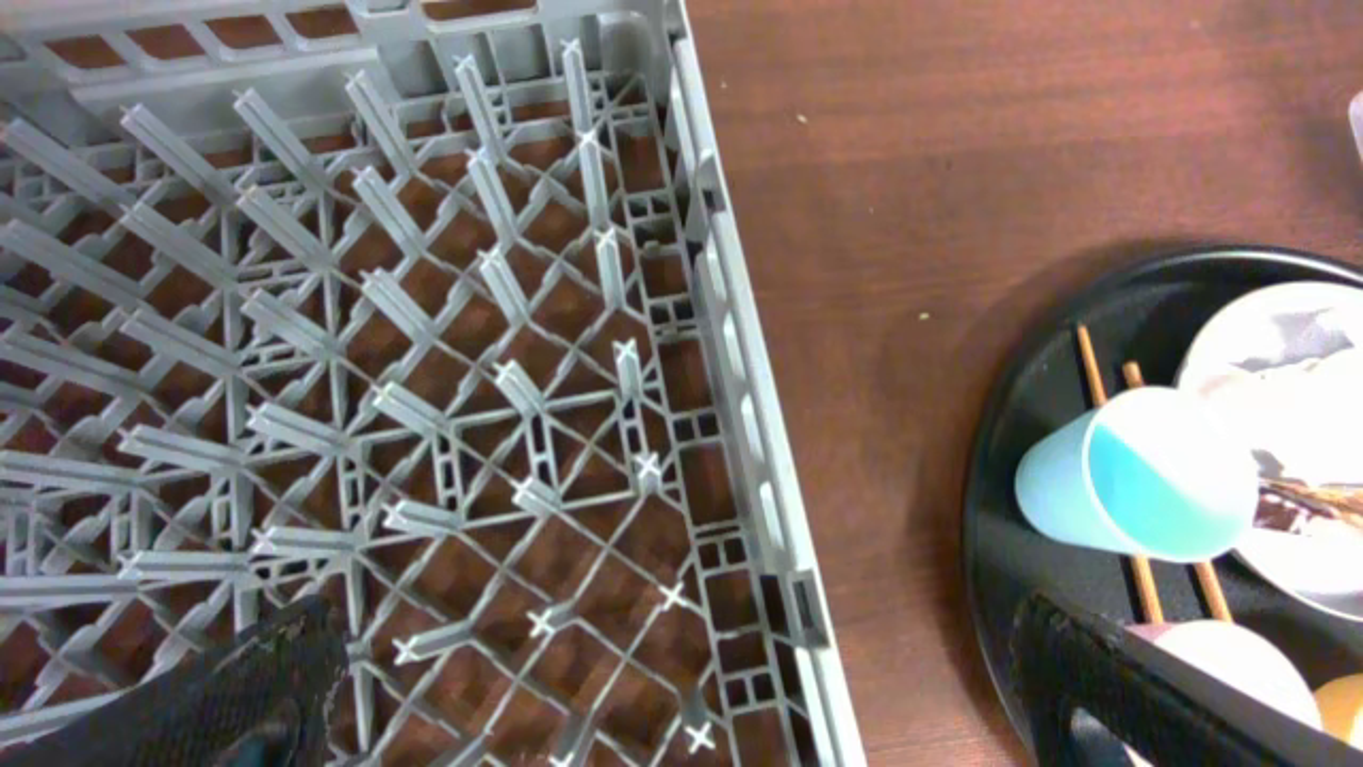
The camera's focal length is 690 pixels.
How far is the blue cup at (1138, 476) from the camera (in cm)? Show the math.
True size ≈ 7.5 cm
Edges: (1126, 551), (1153, 385)
Size in pixels = √((1153 − 1126)² + (551 − 385)²) = 168 px
Depth = focal length × true size ÷ size in pixels = 690 × 7.5 ÷ 168 = 30.8 cm
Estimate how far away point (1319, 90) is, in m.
0.46
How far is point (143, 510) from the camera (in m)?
0.36
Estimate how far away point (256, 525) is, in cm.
36.1
